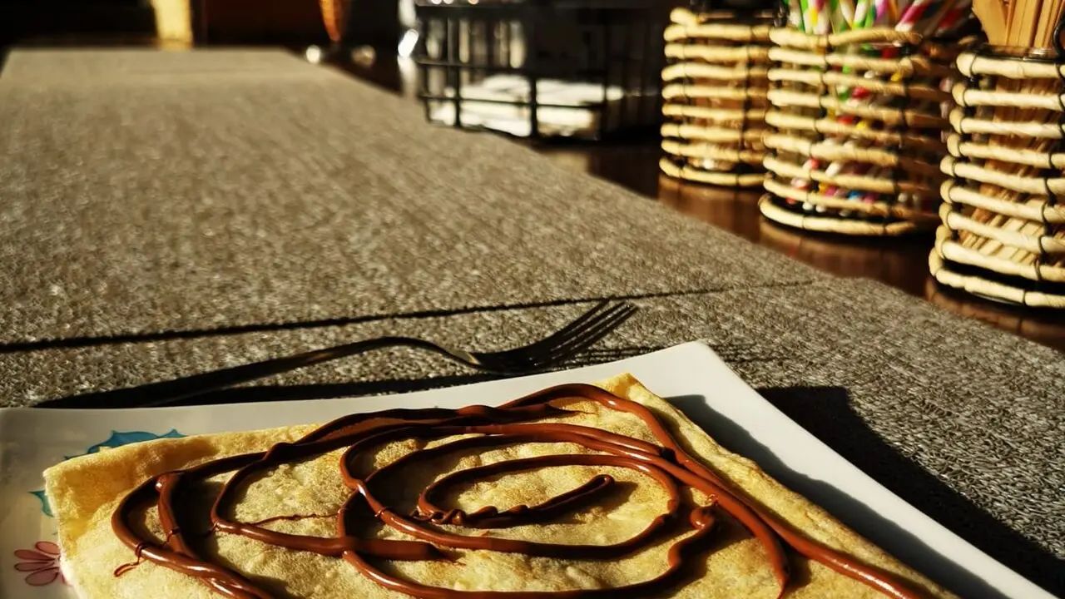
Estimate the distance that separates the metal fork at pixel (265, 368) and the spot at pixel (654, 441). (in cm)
13.0 centimeters
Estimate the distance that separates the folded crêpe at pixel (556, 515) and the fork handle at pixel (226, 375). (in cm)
13.5 centimeters
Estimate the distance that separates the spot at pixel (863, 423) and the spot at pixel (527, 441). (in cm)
10.9 centimeters
